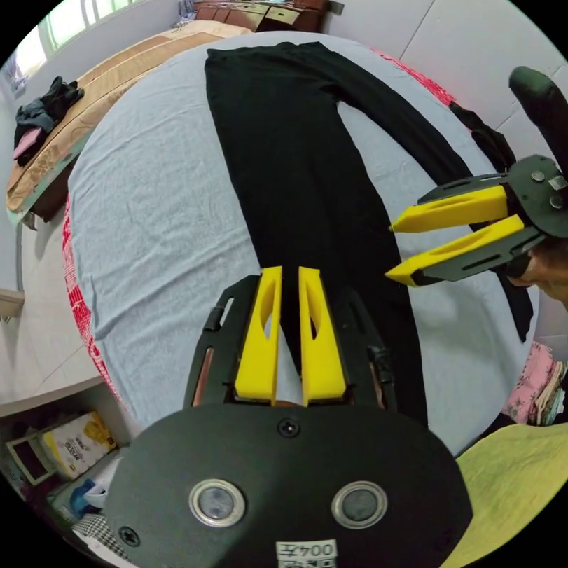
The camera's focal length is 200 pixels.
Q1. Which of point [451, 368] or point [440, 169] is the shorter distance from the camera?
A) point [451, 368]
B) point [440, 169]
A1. A) point [451, 368]

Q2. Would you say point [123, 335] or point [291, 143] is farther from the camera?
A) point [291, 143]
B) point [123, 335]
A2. A) point [291, 143]

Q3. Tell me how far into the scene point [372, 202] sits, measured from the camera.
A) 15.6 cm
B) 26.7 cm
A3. B) 26.7 cm

